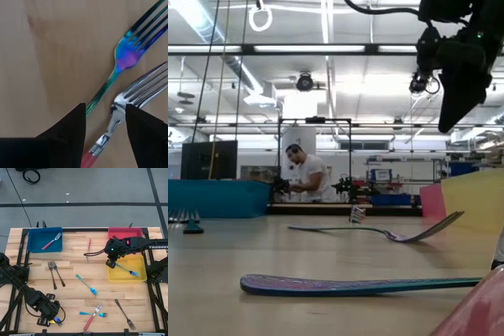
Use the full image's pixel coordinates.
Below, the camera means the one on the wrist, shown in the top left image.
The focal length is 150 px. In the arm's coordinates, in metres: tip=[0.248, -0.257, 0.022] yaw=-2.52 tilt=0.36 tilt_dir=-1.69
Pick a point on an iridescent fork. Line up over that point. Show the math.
Iridescent fork: at (128, 51)
Where the gripper would land: (98, 103)
Gap right in the picture ≈ 0.028 m
Gap up in the picture ≈ 0.048 m
Picture right, in the arm's axes = (cos(yaw), sin(yaw)) = (cos(-2.52), sin(-2.52)) = (-0.813, -0.582)
Picture up, in the arm's axes = (-sin(yaw), cos(yaw)) = (0.582, -0.813)
Move = gap right · picture right + gap up · picture up = 0.028 · (-0.813, -0.582) + 0.048 · (0.582, -0.813) = (0.005, -0.055) m
Target = tip + move = (0.248, -0.257) + (0.005, -0.055) = (0.253, -0.312) m
Length of the move = √(0.005² + (-0.055)²) = 0.055 m
Lined up before moving (within 0.02 m)? 0.055 ≥ 0.02, so no
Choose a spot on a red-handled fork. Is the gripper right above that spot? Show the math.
Red-handled fork: at (140, 91)
Where the gripper would land: (98, 103)
Gap right in the picture ≈ 0.044 m
Gap up in the picture ≈ 0.010 m
Picture right, in the arm's axes = (cos(yaw), sin(yaw)) = (cos(-2.52), sin(-2.52)) = (-0.813, -0.582)
Picture up, in the arm's axes = (-sin(yaw), cos(yaw)) = (0.582, -0.813)
Move = gap right · picture right + gap up · picture up = 0.044 · (-0.813, -0.582) + 0.010 · (0.582, -0.813) = (-0.030, -0.034) m
Target = tip + move = (0.248, -0.257) + (-0.030, -0.034) = (0.218, -0.291) m
Length of the move = √((-0.030)² + (-0.034)²) = 0.045 m
Lined up (within 0.02 m)? 0.045 ≥ 0.02, so no
